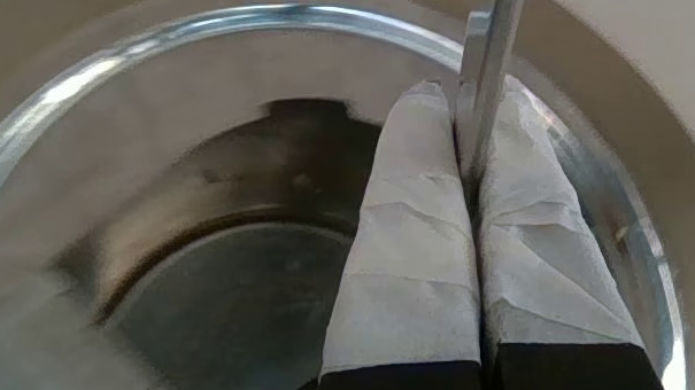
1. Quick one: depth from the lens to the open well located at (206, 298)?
24.3 cm
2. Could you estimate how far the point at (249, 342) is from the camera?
23.9 cm
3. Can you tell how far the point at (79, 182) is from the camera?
24.6 cm
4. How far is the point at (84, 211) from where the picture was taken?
24.4 cm
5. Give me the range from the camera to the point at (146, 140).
25.5 cm
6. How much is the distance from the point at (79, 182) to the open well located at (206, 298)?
5.6 cm
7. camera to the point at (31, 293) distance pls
23.2 cm
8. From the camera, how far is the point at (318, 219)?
25.7 cm
